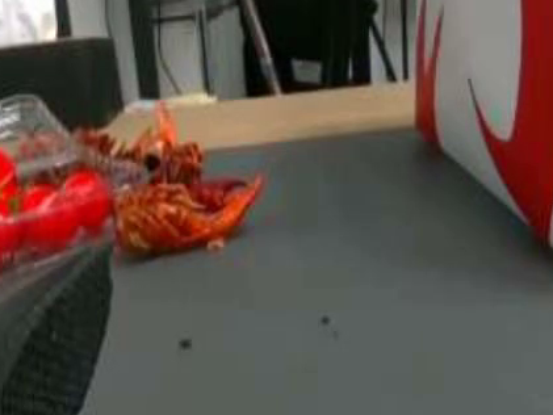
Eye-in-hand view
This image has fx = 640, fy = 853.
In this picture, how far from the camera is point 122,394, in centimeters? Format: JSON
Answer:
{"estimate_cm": 25.3}
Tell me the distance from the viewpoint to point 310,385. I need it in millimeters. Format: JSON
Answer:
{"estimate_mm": 240}
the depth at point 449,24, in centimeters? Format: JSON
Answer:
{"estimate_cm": 38.8}
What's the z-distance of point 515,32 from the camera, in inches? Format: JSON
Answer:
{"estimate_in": 12.2}
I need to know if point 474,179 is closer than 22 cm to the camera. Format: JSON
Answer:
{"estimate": false}
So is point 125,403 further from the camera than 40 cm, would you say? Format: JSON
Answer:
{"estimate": false}
